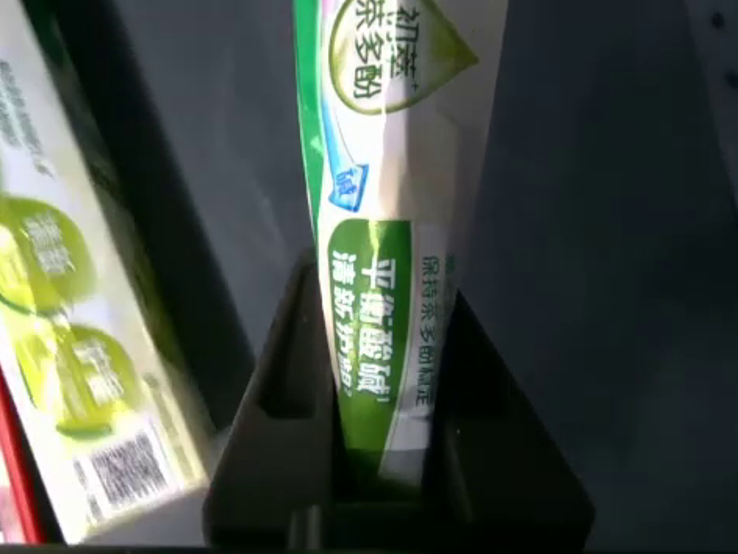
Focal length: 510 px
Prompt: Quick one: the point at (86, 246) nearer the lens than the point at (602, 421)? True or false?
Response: true

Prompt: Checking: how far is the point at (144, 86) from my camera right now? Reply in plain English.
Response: The z-distance from the camera to the point at (144, 86) is 188 mm.

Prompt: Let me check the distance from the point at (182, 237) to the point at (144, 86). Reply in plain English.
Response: Between the point at (182, 237) and the point at (144, 86), the distance is 59 mm.

